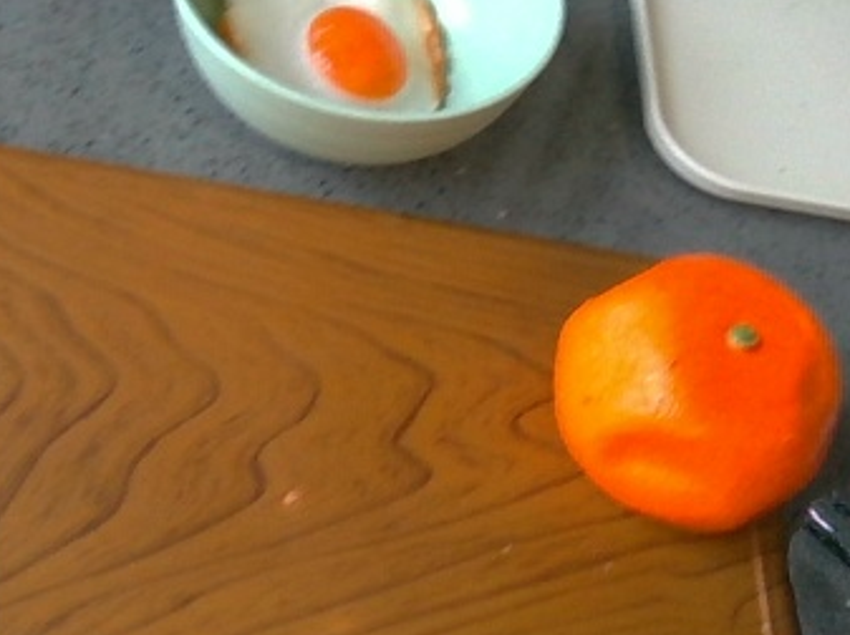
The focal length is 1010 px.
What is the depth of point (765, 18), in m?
0.431
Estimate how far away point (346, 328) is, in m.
0.306
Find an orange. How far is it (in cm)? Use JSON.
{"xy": [697, 374], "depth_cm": 24.7}
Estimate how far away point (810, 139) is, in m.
0.396
